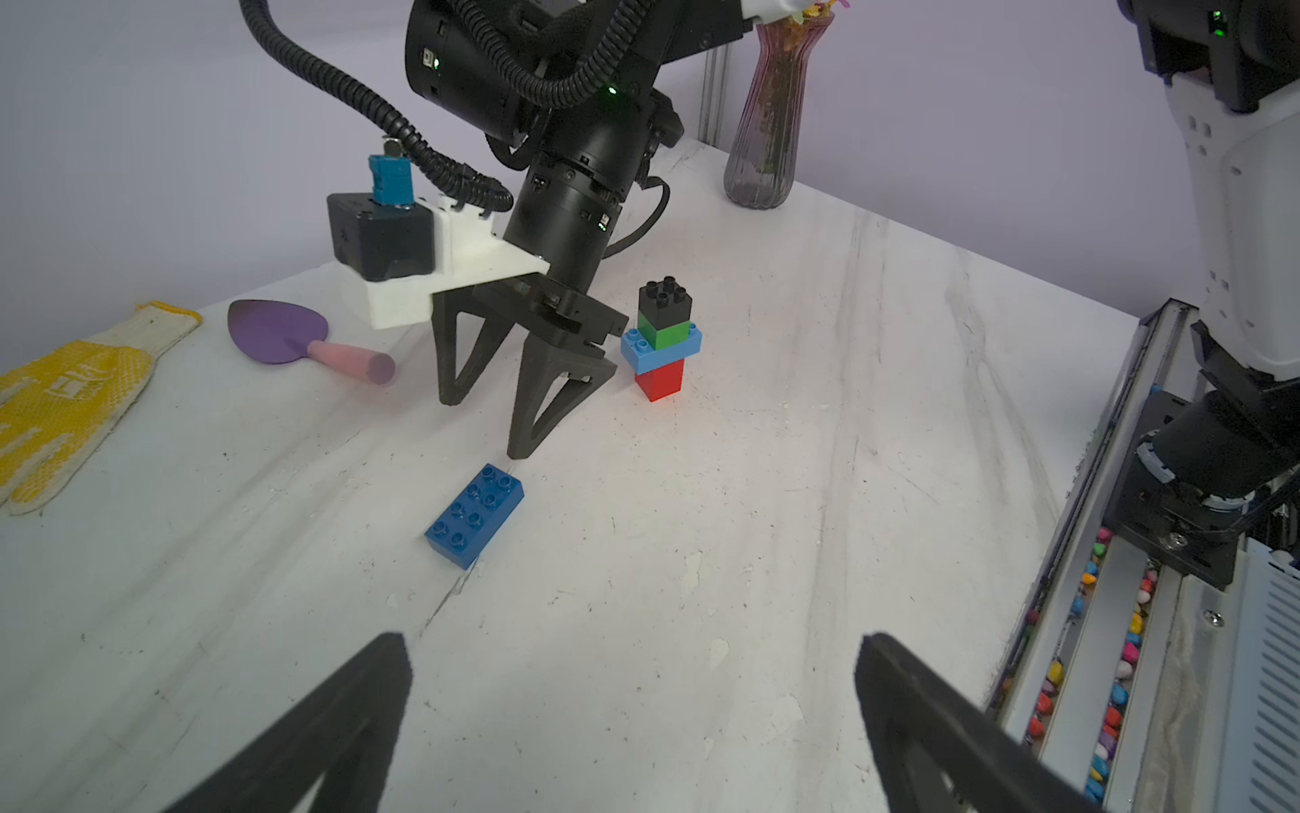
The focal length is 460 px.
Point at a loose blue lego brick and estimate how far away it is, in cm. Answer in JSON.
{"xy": [475, 516], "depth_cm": 31.6}
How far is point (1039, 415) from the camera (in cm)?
43.2
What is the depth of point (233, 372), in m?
0.423
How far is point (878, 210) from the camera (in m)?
0.757
